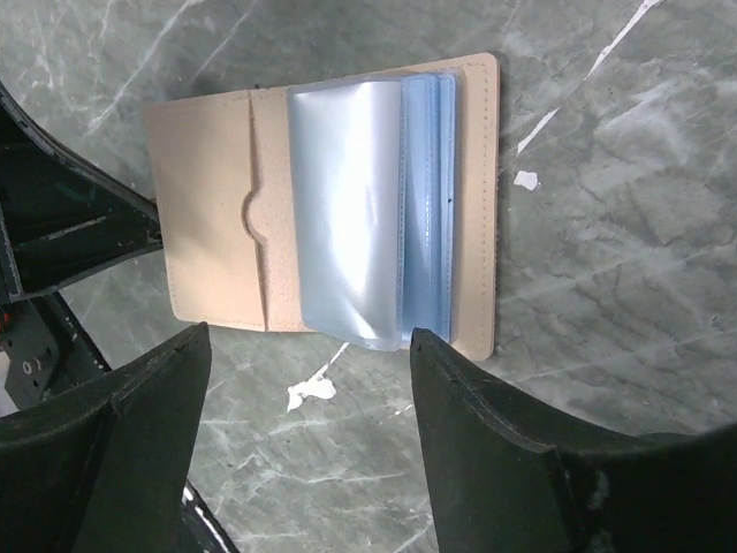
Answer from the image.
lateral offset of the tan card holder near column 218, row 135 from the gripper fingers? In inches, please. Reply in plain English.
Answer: Laterally, the tan card holder near column 218, row 135 lies away from the gripper tips by 1.6 inches left.
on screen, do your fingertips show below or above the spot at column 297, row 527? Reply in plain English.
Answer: The fingertips appear above the spot at column 297, row 527 in the image.
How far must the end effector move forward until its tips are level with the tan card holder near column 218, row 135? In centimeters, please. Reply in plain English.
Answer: The along-axis distance from the fingertips to the tan card holder near column 218, row 135 works out to 10.3 centimeters.
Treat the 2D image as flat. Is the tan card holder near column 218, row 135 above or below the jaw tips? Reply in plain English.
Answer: The tan card holder near column 218, row 135 appears above the jaw tips in the 2D image.
